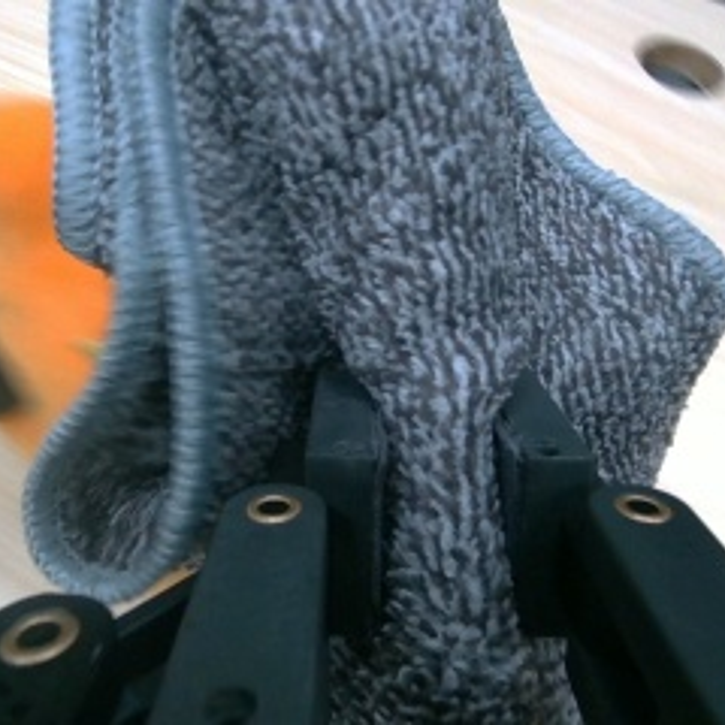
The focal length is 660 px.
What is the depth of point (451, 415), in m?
0.082
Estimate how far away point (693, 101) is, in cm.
34.7
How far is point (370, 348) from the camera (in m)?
0.086
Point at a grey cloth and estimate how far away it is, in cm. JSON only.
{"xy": [418, 197], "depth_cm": 8.5}
